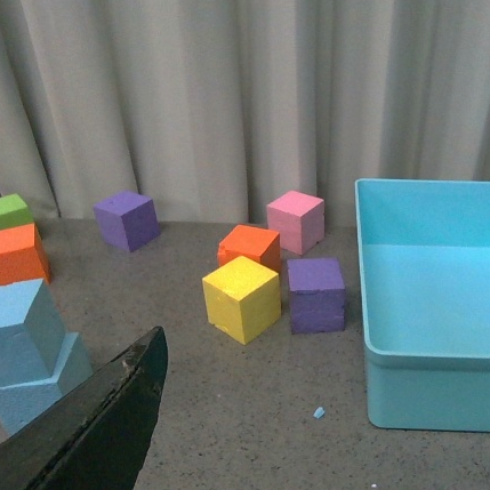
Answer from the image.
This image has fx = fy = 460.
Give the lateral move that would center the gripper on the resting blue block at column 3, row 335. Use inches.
9.2 in left
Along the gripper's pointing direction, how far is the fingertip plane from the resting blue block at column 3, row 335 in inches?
6.9 in
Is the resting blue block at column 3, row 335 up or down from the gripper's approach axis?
down
